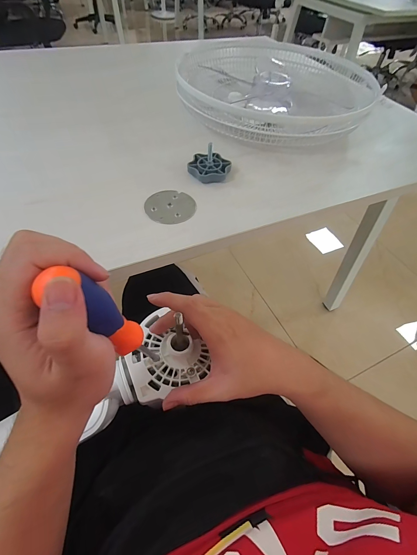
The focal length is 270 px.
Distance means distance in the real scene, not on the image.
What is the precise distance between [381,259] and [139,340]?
154.8cm

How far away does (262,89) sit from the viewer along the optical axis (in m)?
0.636

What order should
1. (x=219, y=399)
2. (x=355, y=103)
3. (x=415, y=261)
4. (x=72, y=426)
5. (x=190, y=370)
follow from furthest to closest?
(x=415, y=261)
(x=355, y=103)
(x=190, y=370)
(x=219, y=399)
(x=72, y=426)

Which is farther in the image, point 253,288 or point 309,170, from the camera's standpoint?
point 253,288

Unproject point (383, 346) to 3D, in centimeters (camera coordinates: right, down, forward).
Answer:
(76.1, 29.9, 117.8)

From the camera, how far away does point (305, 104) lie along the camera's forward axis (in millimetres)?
667

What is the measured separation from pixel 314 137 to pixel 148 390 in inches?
20.75

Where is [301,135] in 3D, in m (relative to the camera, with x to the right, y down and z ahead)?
(0.174, -0.266, 0.508)

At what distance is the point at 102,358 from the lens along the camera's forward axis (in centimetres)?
16.3

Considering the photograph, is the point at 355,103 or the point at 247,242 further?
the point at 247,242

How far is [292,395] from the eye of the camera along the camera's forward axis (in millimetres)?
281

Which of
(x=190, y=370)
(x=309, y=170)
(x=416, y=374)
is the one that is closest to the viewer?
(x=190, y=370)

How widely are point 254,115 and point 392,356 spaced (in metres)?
1.164

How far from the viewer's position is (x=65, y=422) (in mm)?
179

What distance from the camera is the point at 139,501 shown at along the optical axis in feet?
0.823

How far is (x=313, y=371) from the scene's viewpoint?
0.914 ft

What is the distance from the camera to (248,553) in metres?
0.205

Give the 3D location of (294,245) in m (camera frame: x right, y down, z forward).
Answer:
(0.475, -0.175, 1.499)

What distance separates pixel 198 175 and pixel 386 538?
0.479 metres

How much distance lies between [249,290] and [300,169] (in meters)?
0.812

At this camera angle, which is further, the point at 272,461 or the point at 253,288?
the point at 253,288

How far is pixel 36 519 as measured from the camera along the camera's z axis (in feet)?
0.617

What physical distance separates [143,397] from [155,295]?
4.39 inches
